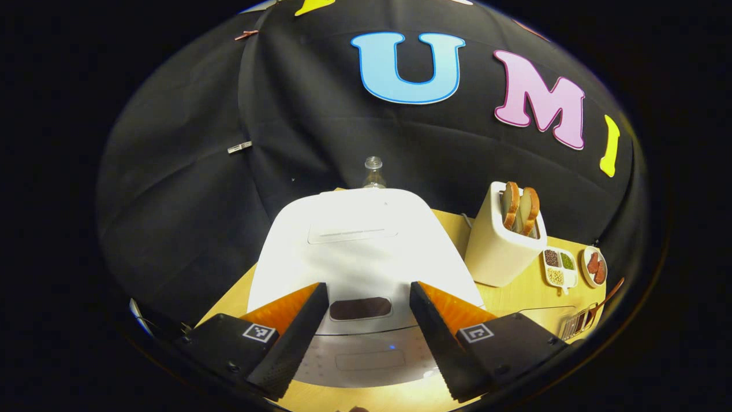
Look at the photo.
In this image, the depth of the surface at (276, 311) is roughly 3.7 inches.
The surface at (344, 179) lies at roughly 24.2 inches from the camera.
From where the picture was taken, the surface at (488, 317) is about 3.0 inches away.
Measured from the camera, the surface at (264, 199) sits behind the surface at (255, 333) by 26.5 inches.
